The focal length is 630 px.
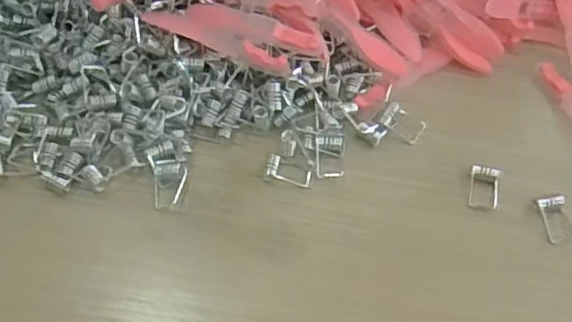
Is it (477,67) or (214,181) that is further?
(477,67)

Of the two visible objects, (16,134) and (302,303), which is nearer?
(302,303)

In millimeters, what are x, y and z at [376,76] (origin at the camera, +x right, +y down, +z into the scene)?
(48, -45, 336)

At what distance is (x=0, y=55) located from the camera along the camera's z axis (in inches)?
12.82

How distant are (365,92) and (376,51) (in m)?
0.024

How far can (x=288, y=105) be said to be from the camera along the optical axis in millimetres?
319

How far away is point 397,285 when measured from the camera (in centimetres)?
27.8

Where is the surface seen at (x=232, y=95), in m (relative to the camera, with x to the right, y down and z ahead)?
(-0.027, -0.033, 0.318)

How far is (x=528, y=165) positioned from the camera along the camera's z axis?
31.0 cm

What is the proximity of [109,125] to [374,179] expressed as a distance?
133 millimetres

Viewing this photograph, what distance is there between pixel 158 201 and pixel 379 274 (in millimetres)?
109

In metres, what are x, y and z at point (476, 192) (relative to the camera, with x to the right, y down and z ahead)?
(0.092, 0.015, 0.303)

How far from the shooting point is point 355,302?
10.76 inches

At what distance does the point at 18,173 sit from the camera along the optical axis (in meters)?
0.307

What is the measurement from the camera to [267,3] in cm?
32.9

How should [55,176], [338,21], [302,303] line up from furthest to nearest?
[338,21] → [55,176] → [302,303]

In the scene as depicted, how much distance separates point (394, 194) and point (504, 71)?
0.102 m

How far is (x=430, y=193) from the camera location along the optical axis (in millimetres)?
305

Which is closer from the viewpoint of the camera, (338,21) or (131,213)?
(131,213)

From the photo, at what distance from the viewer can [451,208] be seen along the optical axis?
300 millimetres

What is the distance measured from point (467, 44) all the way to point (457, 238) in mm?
114

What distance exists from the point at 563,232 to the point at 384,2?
0.151m

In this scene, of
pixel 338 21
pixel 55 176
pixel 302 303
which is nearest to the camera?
pixel 302 303
